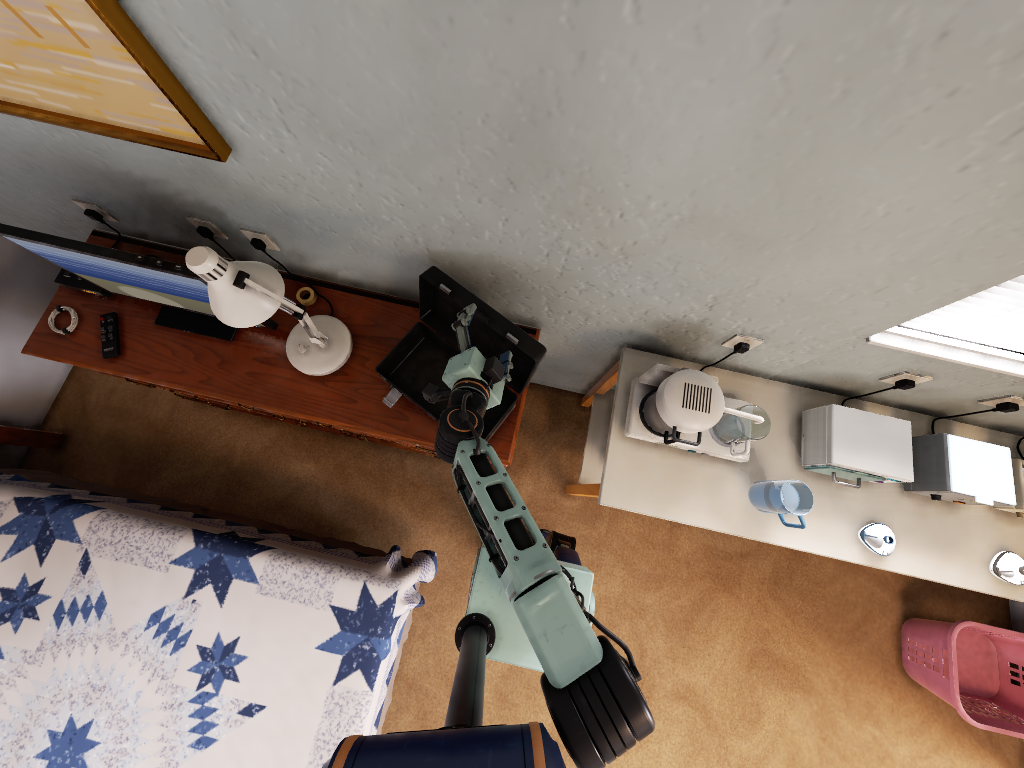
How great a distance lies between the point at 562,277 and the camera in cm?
107.6

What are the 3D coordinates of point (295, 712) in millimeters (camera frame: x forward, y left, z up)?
(1227, 678, -1029)

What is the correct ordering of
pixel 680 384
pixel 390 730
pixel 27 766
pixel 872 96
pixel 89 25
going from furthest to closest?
pixel 390 730 > pixel 27 766 > pixel 680 384 > pixel 89 25 > pixel 872 96

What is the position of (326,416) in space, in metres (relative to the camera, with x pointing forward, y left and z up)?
(1.270, 0.601, -0.105)

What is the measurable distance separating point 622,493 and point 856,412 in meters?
0.765

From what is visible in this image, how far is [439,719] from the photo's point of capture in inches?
67.62

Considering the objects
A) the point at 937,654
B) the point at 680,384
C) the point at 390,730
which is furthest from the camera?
the point at 937,654

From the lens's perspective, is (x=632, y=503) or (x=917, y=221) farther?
(x=632, y=503)

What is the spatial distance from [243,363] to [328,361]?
29.3 centimetres

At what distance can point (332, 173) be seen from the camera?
0.879m

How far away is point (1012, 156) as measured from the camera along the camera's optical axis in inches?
21.23

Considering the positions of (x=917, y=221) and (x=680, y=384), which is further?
(x=680, y=384)

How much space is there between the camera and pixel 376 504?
1934 mm

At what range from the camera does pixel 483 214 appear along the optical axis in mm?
898

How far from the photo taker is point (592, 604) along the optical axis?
106.5 cm

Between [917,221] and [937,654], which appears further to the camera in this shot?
[937,654]

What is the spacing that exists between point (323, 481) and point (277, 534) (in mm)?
400

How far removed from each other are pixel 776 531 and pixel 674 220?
1.056 metres

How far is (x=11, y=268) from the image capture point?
5.653 feet

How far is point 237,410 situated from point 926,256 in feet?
8.165

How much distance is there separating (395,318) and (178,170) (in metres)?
0.656

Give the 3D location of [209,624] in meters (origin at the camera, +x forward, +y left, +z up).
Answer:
(1.278, 0.987, -0.784)

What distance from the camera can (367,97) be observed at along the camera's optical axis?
674 mm
